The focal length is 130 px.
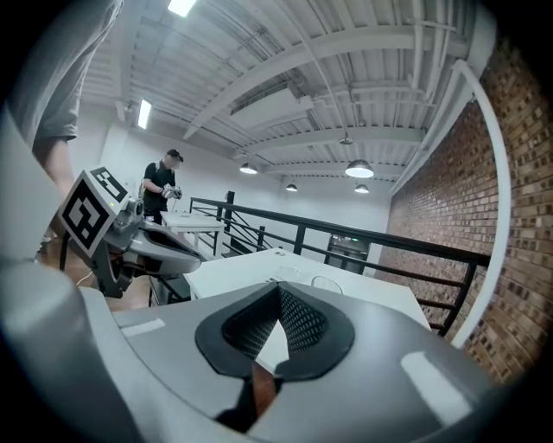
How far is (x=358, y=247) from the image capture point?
510.0cm

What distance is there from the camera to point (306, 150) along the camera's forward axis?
3794 millimetres

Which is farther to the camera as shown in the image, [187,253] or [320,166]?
[320,166]

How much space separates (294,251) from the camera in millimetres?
1123

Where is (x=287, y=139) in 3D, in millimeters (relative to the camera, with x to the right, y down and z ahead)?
(225, -2039, 3138)

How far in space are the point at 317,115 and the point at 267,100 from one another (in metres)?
1.143

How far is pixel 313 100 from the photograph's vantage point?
1513mm

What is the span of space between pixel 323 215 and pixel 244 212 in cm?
483.0

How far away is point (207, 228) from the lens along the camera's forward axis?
1.231 m

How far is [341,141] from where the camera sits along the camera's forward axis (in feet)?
6.657

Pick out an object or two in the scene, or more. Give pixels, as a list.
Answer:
- person (162, 189)
- slipper (328, 285)

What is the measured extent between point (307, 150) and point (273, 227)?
3.315m

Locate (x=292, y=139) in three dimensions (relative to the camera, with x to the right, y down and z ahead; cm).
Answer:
(35.1, -197.9, 304.0)

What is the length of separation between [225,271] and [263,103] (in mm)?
2381

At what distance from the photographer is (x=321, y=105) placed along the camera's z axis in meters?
1.898

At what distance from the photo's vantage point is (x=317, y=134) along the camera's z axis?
2.651 m

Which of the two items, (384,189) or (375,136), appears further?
(384,189)

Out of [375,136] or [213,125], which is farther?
[213,125]
